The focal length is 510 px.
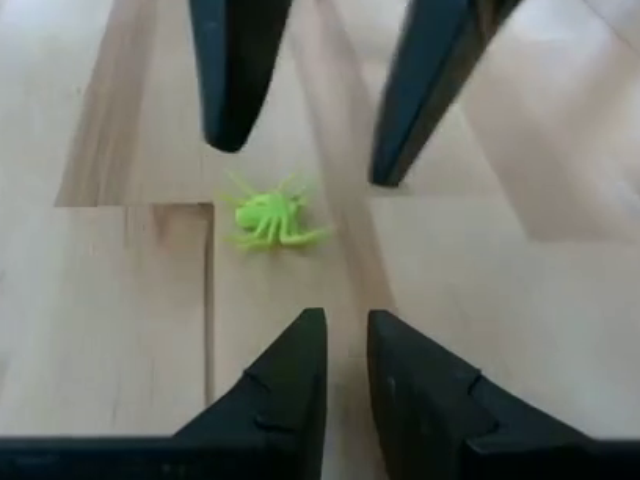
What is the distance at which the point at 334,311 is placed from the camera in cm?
12.3

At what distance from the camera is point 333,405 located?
0.107m

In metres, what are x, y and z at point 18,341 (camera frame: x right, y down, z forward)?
(-0.067, 0.022, 0.109)

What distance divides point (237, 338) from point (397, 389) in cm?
4.5

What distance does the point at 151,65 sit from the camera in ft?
0.612

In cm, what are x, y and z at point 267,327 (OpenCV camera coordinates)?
(-1.2, 2.0, 11.8)

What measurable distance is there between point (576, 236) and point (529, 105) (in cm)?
6.5

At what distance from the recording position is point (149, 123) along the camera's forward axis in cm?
16.3

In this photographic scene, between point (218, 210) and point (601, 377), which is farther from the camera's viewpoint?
point (218, 210)

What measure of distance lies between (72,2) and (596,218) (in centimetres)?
22.0

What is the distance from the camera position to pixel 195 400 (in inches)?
4.13

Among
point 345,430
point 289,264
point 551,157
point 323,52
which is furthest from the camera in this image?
point 323,52

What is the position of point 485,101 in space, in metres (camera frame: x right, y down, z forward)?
(0.061, -0.051, 0.190)

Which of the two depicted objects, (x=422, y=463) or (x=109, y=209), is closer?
(x=422, y=463)

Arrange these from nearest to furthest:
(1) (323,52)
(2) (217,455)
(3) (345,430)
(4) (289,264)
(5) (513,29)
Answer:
1. (2) (217,455)
2. (3) (345,430)
3. (4) (289,264)
4. (1) (323,52)
5. (5) (513,29)

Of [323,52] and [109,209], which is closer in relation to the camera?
[109,209]

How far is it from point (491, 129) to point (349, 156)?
0.178 ft

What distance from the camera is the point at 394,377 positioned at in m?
0.084

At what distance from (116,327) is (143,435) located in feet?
0.087

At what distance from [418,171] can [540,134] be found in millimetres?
52

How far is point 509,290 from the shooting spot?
0.433 ft

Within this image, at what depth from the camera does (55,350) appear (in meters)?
0.109

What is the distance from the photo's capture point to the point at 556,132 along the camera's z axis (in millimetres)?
181
